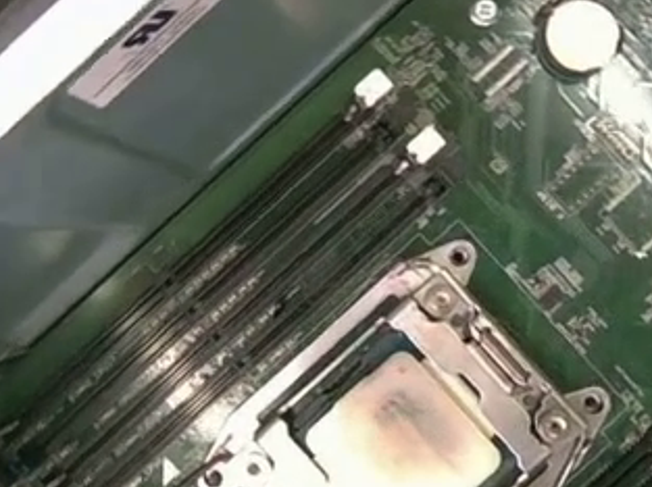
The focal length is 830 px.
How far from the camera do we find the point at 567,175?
9.12 inches

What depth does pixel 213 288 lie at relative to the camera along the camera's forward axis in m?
0.23

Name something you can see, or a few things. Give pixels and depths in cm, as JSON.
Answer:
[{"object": "cpu", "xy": [398, 429], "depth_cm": 22.6}]

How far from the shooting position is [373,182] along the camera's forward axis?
231mm

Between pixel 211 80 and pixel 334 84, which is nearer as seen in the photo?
pixel 211 80

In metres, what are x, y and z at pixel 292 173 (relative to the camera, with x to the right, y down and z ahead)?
(-0.009, -0.020, 0.233)

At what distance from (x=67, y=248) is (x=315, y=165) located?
0.238 feet

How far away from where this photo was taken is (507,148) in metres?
0.23

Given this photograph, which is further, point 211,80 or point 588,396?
point 588,396

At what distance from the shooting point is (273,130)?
0.772 ft

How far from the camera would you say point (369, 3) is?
21.2cm

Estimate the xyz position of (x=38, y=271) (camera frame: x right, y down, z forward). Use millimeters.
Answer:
(-68, 7, 197)

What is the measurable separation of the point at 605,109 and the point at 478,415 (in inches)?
3.65

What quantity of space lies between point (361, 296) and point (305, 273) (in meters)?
0.02

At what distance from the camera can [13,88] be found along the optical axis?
0.287 feet

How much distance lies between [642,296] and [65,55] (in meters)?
0.19

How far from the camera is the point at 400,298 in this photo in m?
0.23
